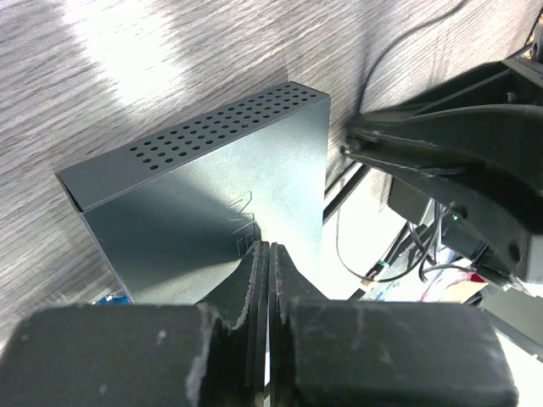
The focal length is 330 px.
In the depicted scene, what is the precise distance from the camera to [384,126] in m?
0.165

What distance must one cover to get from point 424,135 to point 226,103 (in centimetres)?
8.7

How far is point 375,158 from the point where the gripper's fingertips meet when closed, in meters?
0.078

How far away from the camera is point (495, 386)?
0.096 feet

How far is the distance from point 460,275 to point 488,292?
3.14 inches

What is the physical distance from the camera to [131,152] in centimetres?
10.7

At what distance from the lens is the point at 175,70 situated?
109mm

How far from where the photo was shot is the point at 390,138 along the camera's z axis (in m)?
0.165

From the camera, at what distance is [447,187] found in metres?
0.143

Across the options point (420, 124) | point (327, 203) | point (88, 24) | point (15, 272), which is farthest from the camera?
point (327, 203)

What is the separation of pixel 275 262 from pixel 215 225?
0.087 feet

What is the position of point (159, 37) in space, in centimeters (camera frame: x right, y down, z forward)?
(-3.4, -5.1, 10.0)

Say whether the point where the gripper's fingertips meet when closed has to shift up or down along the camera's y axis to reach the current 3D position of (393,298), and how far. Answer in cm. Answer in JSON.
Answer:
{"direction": "down", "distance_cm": 14.6}

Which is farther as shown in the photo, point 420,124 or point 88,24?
point 420,124

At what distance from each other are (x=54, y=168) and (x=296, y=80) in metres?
0.103

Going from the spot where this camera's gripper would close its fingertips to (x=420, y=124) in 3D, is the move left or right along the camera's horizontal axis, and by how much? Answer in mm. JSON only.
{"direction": "right", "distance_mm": 69}

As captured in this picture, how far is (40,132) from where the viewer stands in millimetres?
92

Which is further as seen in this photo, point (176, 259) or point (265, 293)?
point (176, 259)

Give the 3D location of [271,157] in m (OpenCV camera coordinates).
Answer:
(0.000, -0.018, 0.125)

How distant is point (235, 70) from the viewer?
0.125 m

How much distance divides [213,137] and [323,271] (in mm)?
217

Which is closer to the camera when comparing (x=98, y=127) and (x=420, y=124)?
(x=98, y=127)

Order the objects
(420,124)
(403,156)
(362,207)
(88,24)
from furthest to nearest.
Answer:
1. (362,207)
2. (403,156)
3. (420,124)
4. (88,24)

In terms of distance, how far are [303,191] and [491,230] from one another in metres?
0.076

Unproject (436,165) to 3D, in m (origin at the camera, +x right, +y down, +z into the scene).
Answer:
(0.074, -0.018, 0.150)

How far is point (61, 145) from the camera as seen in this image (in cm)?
9.7

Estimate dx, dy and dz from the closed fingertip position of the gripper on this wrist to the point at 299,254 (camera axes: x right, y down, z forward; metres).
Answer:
(0.018, 0.009, 0.033)
